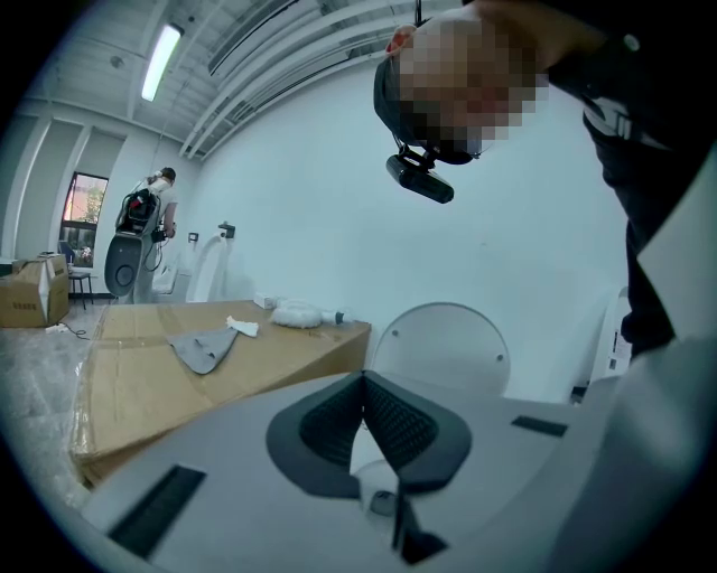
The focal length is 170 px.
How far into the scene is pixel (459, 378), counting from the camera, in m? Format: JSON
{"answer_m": 0.349}
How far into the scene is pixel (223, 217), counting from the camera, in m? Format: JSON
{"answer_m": 1.302}
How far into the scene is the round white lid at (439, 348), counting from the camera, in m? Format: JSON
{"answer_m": 0.381}
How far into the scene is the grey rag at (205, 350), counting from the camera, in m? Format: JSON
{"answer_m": 0.276}
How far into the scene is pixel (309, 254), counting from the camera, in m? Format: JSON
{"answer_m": 0.837}
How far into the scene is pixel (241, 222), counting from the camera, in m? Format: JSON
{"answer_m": 1.145}
